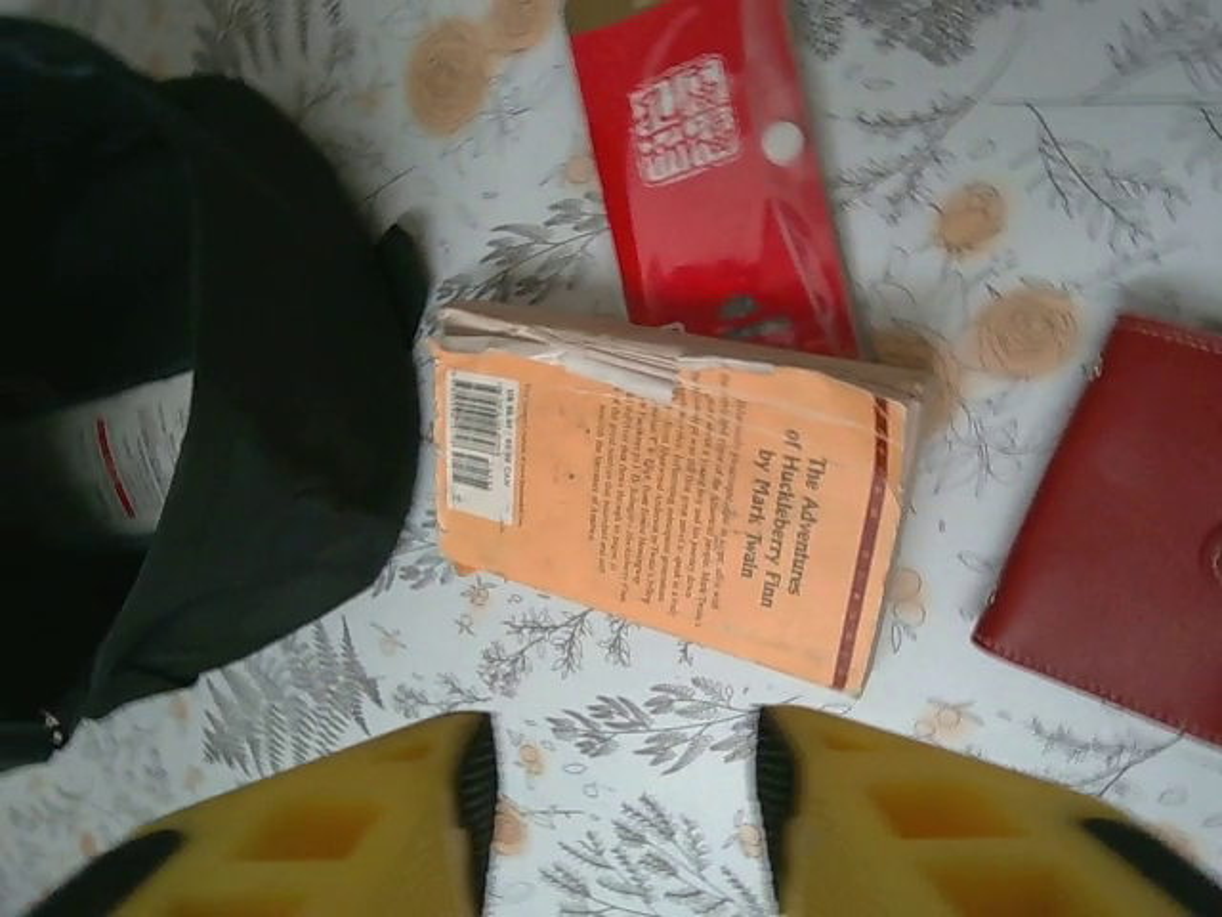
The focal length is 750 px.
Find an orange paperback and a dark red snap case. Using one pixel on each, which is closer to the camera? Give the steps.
Orange paperback: pixel (669, 518), depth: about 26.0 cm
Dark red snap case: pixel (1127, 537), depth: about 20.3 cm
Comparison: 20.3 < 26.0
Closer: dark red snap case
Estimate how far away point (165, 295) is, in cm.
35.4
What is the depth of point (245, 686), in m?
0.41
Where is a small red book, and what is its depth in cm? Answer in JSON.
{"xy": [707, 161], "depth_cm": 25.3}
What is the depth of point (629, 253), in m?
0.27
